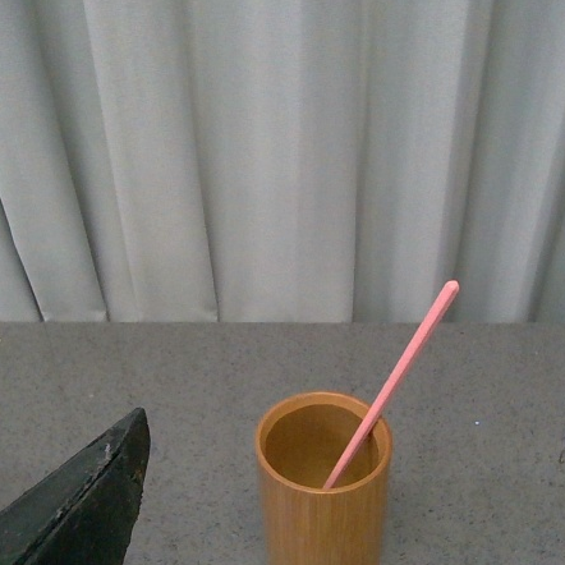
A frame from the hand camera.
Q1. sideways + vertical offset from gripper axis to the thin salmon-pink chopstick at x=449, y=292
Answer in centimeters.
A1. 7.2 right, 6.6 down

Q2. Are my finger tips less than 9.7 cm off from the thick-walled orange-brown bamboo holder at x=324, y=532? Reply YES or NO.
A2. NO

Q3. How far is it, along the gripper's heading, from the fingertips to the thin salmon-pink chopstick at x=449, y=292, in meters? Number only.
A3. 0.176

